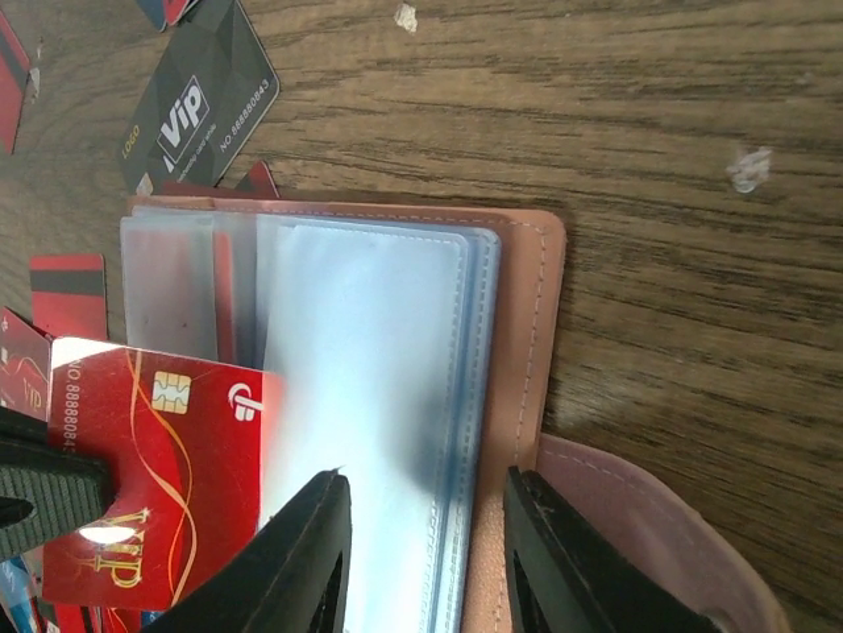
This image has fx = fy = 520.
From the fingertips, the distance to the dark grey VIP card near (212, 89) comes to 0.14 m.
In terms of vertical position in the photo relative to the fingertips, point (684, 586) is further down.
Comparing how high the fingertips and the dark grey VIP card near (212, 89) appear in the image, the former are lower.
